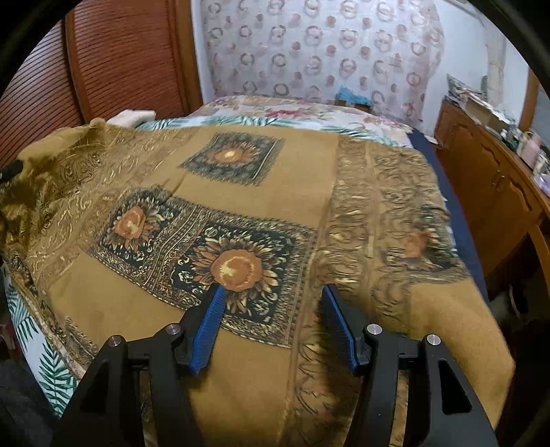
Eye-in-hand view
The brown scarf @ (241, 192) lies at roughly 16.7cm from the camera.
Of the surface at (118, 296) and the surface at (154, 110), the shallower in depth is the surface at (118, 296).
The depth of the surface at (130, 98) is 76.1cm.
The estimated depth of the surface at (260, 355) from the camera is 9.3cm.
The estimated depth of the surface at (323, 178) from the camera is 17.6cm.
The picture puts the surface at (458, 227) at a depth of 54.9cm.
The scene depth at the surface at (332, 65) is 149.5cm.
